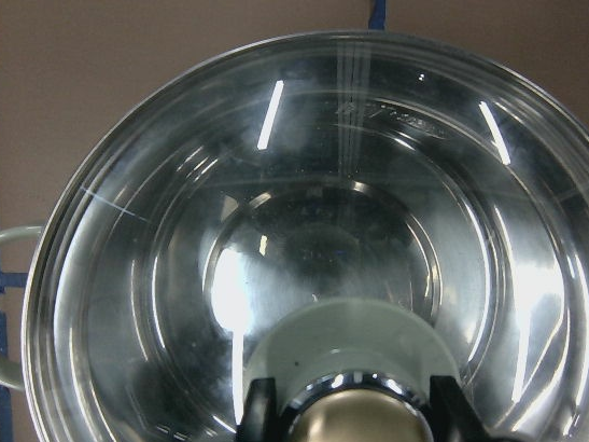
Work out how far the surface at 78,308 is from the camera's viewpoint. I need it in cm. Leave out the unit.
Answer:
21.7
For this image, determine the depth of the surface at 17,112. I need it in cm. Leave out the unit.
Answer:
31.5
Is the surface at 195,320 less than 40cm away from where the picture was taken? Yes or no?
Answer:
yes
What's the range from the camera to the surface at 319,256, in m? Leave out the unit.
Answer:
0.298
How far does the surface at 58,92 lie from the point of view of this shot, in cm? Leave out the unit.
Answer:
31.3
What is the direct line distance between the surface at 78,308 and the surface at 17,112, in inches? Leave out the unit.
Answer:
6.4
